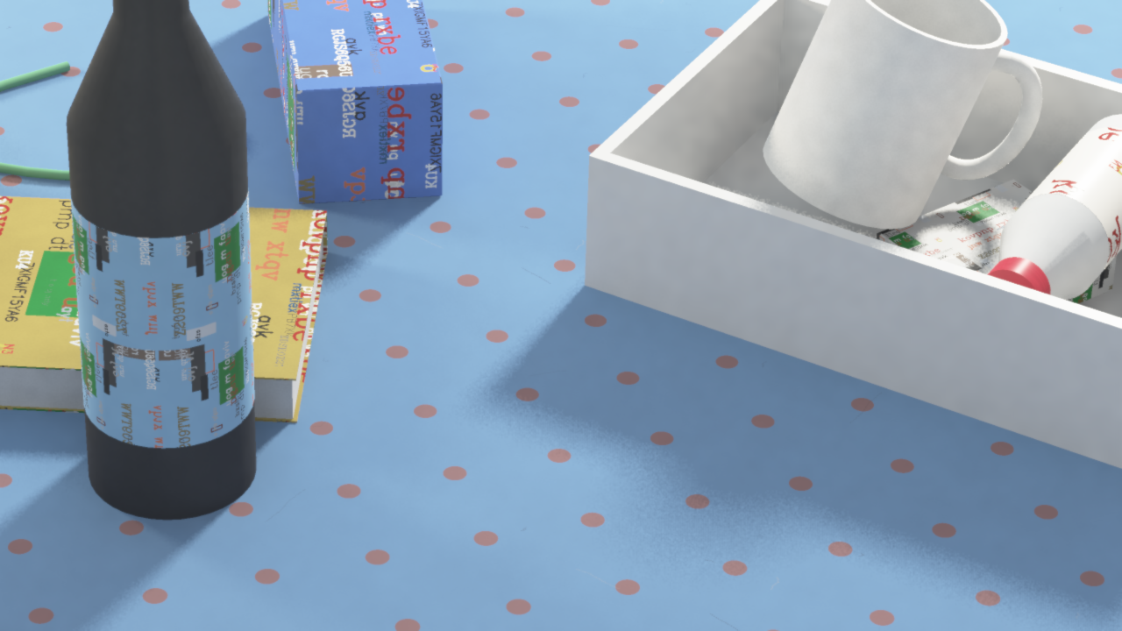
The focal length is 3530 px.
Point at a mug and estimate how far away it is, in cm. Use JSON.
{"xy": [893, 106], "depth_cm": 168.0}
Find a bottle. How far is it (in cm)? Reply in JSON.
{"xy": [1068, 219], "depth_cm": 165.7}
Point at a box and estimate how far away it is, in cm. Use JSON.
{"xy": [359, 98], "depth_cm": 175.9}
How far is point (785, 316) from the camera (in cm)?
168.0
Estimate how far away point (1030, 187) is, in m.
1.811
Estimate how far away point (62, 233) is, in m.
1.717
